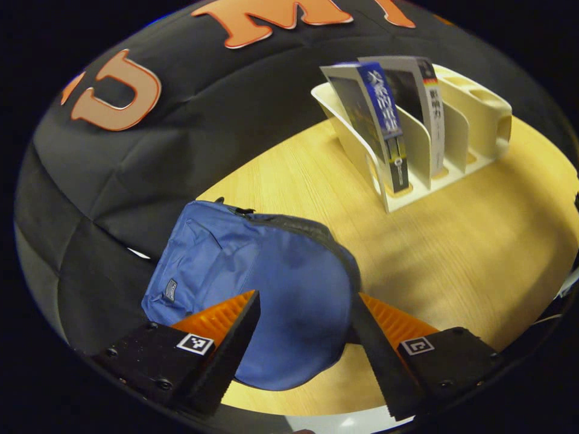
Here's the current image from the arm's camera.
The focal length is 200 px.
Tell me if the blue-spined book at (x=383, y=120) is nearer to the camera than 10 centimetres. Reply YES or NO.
NO.
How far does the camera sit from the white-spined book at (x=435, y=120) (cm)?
The camera is 19.5 centimetres from the white-spined book at (x=435, y=120).
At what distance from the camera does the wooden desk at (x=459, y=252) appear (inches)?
It's about 7.7 inches away.
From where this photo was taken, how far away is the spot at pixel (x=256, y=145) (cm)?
The camera is 61.4 centimetres from the spot at pixel (x=256, y=145).
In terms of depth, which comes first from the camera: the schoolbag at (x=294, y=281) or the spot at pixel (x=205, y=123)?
Going with the schoolbag at (x=294, y=281).
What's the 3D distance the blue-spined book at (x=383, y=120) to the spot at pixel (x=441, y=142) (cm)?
It comes to 13.8 centimetres.
